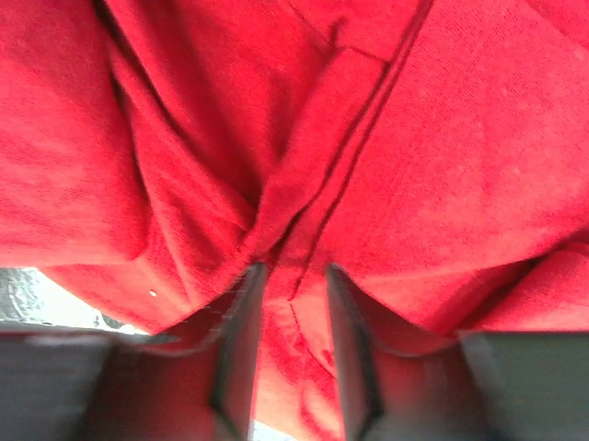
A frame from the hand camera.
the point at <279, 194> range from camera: 13.9 centimeters
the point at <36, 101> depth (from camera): 9.7 centimeters
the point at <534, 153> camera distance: 14.1 centimeters
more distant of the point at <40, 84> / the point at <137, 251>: the point at <137, 251>
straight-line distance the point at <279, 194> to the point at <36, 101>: 8.0 centimeters
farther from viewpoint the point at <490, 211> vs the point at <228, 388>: the point at <490, 211>
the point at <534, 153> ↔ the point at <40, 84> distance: 16.9 centimeters
